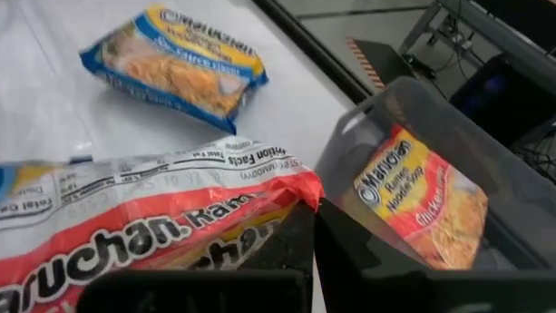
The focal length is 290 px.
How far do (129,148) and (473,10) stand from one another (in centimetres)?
257.6

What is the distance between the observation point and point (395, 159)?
0.26 m

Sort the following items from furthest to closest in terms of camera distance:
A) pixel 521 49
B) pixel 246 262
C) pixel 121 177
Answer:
pixel 521 49
pixel 121 177
pixel 246 262

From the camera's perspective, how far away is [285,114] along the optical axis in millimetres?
304

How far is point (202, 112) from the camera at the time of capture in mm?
236

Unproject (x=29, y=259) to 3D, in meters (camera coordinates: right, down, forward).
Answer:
(-0.058, 0.024, 0.069)

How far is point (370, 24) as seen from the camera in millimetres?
2689

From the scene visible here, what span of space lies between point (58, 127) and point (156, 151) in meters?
0.07

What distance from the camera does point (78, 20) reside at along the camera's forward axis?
28.5 cm

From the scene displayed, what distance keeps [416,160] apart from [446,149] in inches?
1.57

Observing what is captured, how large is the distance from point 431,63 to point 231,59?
2.66m

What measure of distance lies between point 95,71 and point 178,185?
0.643ft

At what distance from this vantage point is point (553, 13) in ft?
6.14

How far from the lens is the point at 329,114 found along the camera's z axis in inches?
12.97

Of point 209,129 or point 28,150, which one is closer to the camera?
point 28,150

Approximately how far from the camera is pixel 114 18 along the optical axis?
30.4cm

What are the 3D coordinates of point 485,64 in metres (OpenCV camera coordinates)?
(1.364, -0.602, 1.890)

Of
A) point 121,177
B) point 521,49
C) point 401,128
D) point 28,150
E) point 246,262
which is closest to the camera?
point 246,262

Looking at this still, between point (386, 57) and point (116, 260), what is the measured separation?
2639 mm

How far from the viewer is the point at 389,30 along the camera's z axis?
274.6cm

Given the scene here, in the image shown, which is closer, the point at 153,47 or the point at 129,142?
the point at 129,142

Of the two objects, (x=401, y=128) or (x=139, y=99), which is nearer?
(x=139, y=99)

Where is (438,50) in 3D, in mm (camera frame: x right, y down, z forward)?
(1454, -961, 2620)
